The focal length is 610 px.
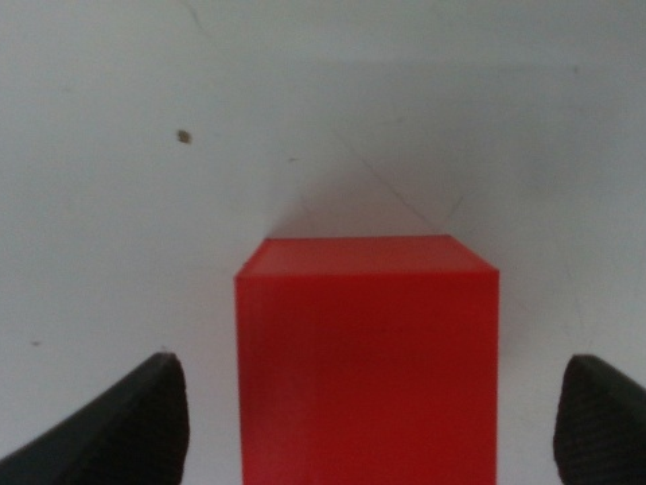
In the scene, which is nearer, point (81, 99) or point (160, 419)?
point (160, 419)

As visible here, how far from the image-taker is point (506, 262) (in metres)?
0.162

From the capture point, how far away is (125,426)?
0.297 feet

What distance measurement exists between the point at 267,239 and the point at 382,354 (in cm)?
5.6

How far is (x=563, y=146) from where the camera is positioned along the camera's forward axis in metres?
0.156

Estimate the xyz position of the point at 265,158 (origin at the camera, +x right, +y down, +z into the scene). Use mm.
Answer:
(-15, -22, 158)

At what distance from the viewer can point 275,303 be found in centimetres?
11.7

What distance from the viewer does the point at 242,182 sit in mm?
159

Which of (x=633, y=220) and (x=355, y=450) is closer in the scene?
(x=355, y=450)

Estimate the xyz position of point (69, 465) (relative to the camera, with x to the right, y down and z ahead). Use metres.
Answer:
(-0.032, 0.028, 0.078)

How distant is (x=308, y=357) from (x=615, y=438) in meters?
0.054

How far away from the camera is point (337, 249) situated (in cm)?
14.6

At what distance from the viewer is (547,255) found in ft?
0.530

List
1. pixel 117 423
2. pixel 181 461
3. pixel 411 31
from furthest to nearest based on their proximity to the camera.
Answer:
pixel 411 31 → pixel 181 461 → pixel 117 423

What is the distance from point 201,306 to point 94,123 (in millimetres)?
54

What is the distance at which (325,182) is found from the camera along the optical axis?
15.9cm

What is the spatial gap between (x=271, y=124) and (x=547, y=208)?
75mm
